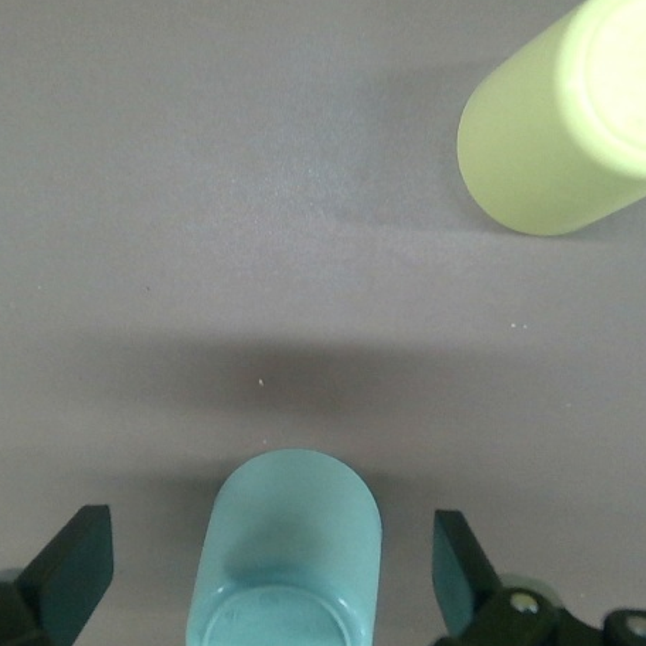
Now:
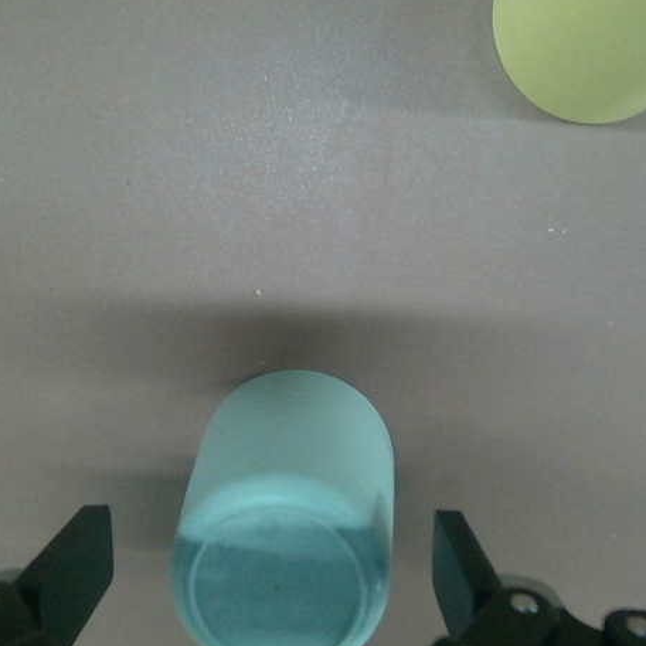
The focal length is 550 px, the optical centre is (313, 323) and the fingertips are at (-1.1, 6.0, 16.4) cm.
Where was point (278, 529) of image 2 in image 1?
[278, 604]
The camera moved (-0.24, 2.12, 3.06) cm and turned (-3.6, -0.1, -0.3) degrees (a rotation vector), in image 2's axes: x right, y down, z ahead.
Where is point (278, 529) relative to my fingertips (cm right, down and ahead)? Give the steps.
In image 1: (278, 604)
Lens distortion: small
Corrected for the turn = (278, 604) rotated by (3.6, 0.1, 0.3) degrees = (279, 562)
Parallax in y = 562 - 529 = 33 px
Pixels from centre = 562 - 323 = 239 px
Depth = (focal length * move down - pixels from centre * move ahead) / parallax = (550 * 2.12 - 239 * 3.06) / 33 = (1166 - 731.34) / 33 = 434.66 / 33 = 13.2 cm
Right of the camera = (x - centre x) * depth / focal length = (278 - 313) * 13.2 / 550 = -0.8 cm
Down from the camera = (y - centre y) * depth / focal length = (529 - 323) * 13.2 / 550 = 4.9 cm
Offset = (right, down, depth) - fingertips = (-0.8, 4.9, 13.2) - (-1.1, 6.0, 16.4) = (0.3, -1.1, -3.2) cm
Between the fingers? maybe
